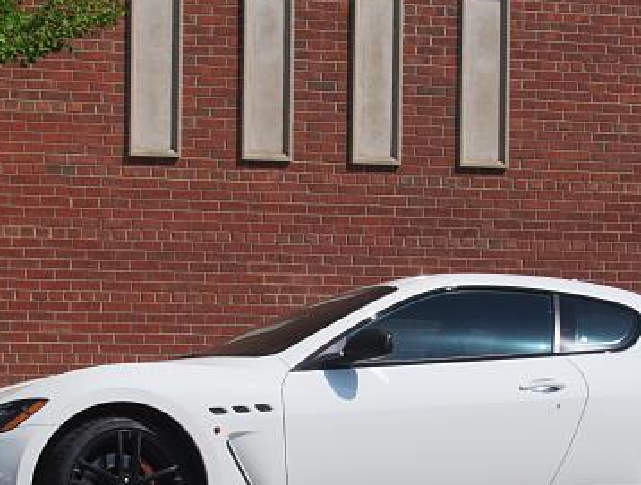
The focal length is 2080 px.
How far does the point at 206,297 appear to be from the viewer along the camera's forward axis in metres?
18.4

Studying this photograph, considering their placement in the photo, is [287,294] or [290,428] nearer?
[290,428]

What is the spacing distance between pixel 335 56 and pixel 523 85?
1.79m

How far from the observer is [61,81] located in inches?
718

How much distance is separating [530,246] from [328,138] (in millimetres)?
2122

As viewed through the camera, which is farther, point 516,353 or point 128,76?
point 128,76

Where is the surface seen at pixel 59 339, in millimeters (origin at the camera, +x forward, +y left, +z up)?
(18137, 2271, -843)

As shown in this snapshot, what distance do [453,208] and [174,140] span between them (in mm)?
2631

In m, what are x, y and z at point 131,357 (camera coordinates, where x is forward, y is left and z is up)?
(18.29, 1.66, -1.01)

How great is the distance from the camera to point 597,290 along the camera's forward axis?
10634mm

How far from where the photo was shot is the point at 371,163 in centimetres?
1876

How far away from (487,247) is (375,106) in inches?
64.9

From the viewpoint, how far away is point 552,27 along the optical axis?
19.3 metres

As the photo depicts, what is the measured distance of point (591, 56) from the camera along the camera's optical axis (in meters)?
19.3

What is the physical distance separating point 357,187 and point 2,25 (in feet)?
15.4

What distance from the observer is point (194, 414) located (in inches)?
378

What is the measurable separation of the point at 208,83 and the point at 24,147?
175 centimetres

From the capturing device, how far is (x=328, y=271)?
18670 mm

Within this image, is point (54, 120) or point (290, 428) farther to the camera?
point (54, 120)

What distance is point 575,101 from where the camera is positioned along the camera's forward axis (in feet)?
63.4

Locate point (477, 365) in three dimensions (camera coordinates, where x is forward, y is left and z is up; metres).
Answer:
(10.11, -0.76, -0.60)
